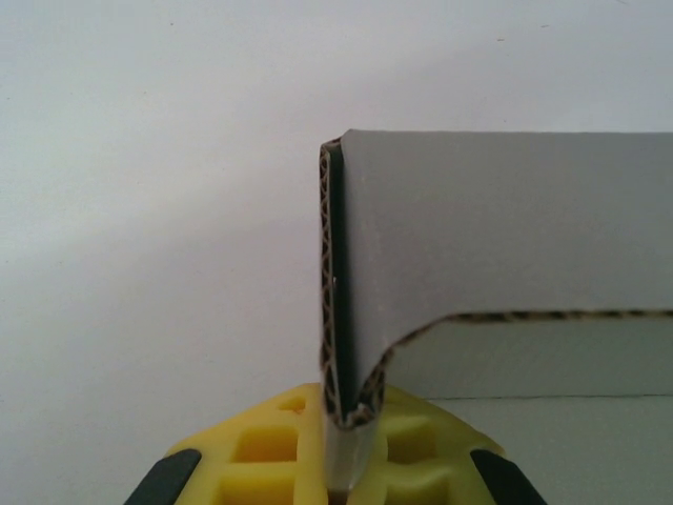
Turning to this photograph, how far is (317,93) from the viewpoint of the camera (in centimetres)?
24.4

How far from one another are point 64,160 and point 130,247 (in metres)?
0.068

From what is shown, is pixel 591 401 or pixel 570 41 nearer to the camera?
pixel 591 401

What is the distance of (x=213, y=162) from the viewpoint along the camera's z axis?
20.2cm

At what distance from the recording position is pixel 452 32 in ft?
1.004

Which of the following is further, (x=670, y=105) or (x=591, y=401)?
(x=670, y=105)

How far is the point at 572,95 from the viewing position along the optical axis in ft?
0.865

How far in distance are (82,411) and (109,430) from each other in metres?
0.011

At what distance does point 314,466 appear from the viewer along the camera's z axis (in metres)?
0.067

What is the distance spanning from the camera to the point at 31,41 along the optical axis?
0.846ft

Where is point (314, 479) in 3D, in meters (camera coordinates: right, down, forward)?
(-0.003, 0.036, 0.065)

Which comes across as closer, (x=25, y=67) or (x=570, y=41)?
(x=25, y=67)

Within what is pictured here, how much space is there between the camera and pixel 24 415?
0.417 ft

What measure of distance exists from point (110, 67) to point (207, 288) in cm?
17.5

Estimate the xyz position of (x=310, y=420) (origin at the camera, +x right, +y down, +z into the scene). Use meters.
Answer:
(-0.004, 0.032, 0.077)

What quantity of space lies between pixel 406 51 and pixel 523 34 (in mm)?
103

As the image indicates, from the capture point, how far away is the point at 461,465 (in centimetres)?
6.7

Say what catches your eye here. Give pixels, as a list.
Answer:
- paper box (505, 221)
